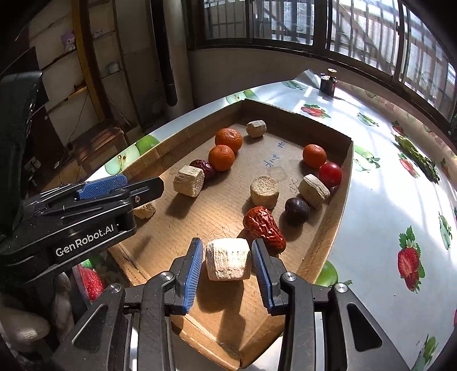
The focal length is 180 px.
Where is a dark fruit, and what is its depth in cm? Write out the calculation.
Location: (297, 209)
Opposite edges: (297, 197), (297, 226)
Span in pixels = 226 - 197 = 29 px
Actual span ≈ 2.7 cm
Distance = focal length · actual span / span in pixels = 180 · 2.7 / 29 = 16.8 cm
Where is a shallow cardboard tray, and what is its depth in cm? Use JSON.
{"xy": [227, 325], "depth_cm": 10.9}
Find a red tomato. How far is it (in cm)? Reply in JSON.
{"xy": [330, 174], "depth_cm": 17.6}
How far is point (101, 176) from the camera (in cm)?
20.3
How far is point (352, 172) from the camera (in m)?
0.21
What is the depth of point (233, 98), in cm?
32.4
